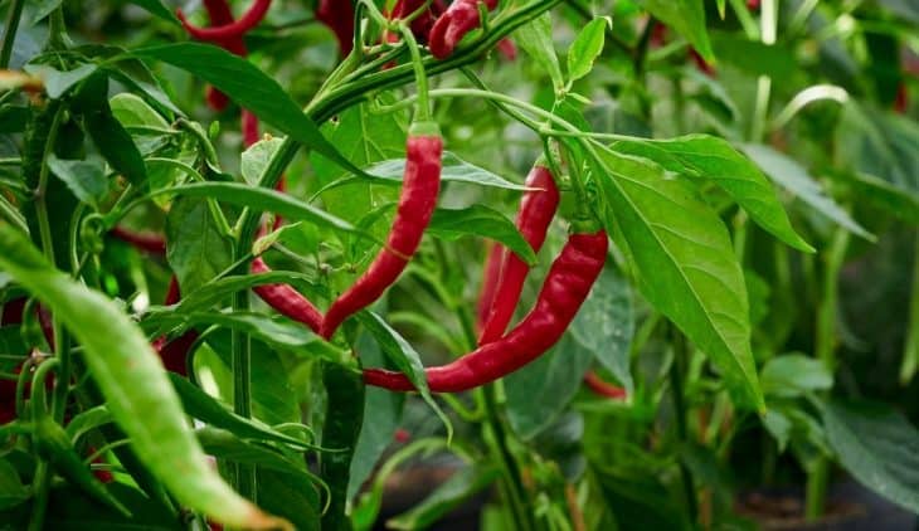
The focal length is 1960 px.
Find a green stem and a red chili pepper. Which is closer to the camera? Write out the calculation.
Green stem: at (827, 359), depth ≈ 151.7 cm
Red chili pepper: at (528, 331), depth ≈ 76.8 cm
Compare the depths: 76.8 < 151.7
Closer: red chili pepper
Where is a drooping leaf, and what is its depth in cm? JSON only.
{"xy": [682, 262], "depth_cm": 77.7}
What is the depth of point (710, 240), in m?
0.773
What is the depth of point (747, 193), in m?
0.782
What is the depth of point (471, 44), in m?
0.740
